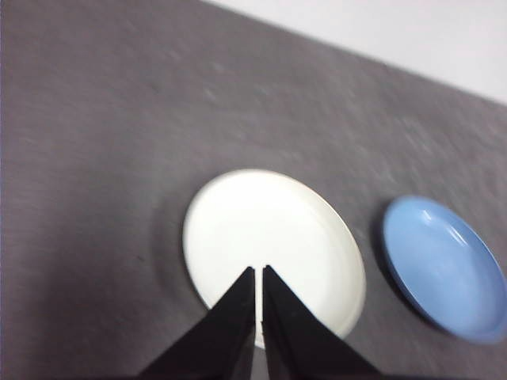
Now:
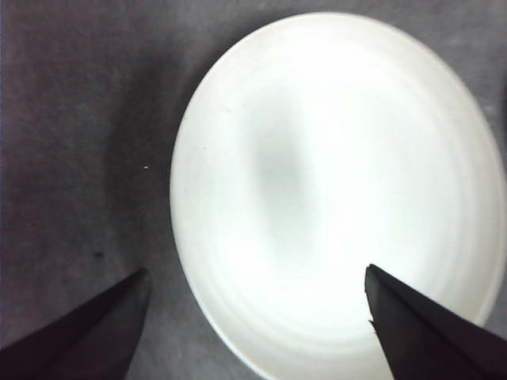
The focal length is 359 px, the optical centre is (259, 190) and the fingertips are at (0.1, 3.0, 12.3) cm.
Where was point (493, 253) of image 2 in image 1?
[355, 296]
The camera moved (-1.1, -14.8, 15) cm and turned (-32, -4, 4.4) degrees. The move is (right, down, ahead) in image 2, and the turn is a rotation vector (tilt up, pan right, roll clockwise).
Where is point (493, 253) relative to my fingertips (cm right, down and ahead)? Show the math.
Match in image 1: (355, 296)
Lens distortion: small
Without the rotation = (355, 296) rotated by (32, 4, -4.4) degrees = (383, 81)
Shift in y = 81 - 253 = -172 px
Pixels from centre = 81 - 190 = -109 px
Depth = (focal length * move down - pixels from centre * move ahead) / shift = (359 * (-14.8) - (-109) * 15) / (-172) = (-5313.2 - (-1635)) / (-172) = -3678.2 / (-172) = 21.4 cm
Right of the camera = (x - centre x) * depth / focal length = (493 - 259) * 21.4 / 359 = 13.9 cm
Down from the camera = (y - centre y) * depth / focal length = (253 - 190) * 21.4 / 359 = 3.8 cm
Offset = (right, down, depth) - fingertips = (13.9, 3.8, 21.4) - (0.1, 3.0, 12.3) = (13.8, 0.8, 9.1) cm
Between the fingers? no
